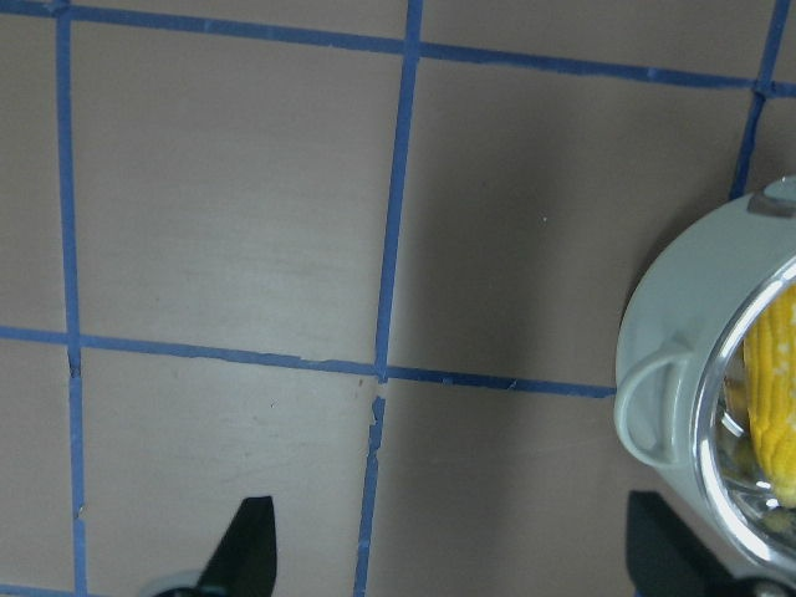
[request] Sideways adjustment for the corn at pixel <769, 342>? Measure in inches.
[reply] Right by 8in
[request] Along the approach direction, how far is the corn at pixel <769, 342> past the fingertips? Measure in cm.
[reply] 20cm
